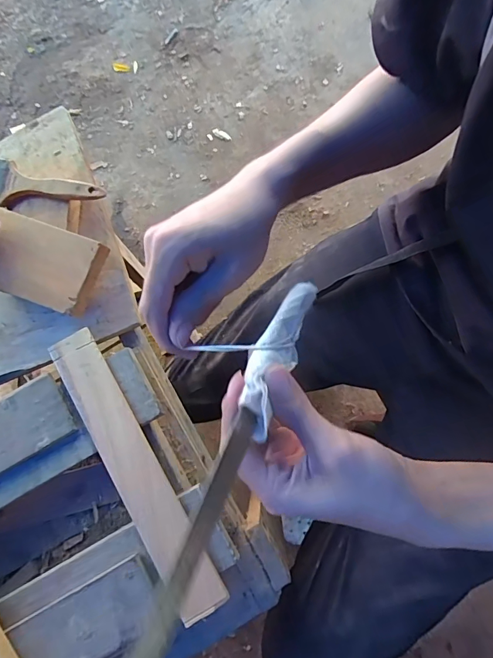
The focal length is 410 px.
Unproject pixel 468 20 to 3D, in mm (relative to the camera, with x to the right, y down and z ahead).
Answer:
(153, -212, 286)

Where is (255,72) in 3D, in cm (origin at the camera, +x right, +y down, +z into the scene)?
(2.6, -78.4, 125.4)

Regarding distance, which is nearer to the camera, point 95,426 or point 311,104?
point 95,426

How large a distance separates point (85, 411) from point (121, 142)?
1057 millimetres

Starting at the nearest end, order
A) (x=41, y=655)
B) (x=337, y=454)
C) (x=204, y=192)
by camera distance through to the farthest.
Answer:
1. (x=337, y=454)
2. (x=41, y=655)
3. (x=204, y=192)

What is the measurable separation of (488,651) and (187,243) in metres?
1.249

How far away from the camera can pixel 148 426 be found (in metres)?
0.419

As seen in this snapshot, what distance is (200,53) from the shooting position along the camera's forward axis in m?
1.279

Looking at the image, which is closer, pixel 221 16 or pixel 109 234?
pixel 109 234

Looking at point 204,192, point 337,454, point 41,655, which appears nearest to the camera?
point 337,454

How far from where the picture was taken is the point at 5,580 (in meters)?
0.437

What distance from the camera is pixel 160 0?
130.0cm

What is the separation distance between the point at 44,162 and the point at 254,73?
0.984 metres

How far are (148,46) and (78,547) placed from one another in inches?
55.66

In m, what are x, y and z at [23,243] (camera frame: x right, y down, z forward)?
(-0.238, -0.091, 0.427)

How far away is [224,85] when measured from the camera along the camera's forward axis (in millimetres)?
1250

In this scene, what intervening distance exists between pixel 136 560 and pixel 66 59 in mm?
1451

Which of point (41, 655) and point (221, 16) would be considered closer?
point (41, 655)

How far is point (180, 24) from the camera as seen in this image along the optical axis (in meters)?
1.296

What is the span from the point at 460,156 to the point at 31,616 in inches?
21.67

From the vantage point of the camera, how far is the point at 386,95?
35.6 centimetres

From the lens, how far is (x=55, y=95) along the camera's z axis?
1.246 meters

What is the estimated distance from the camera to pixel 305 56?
4.139 feet
